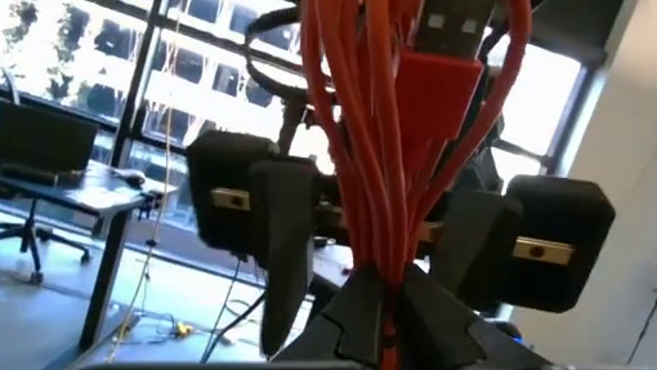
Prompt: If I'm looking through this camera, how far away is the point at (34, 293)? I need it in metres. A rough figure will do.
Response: Approximately 2.22 metres.

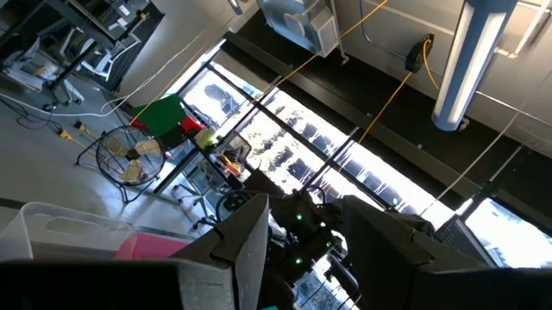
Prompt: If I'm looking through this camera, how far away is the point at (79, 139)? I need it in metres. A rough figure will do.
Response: Approximately 2.66 metres.

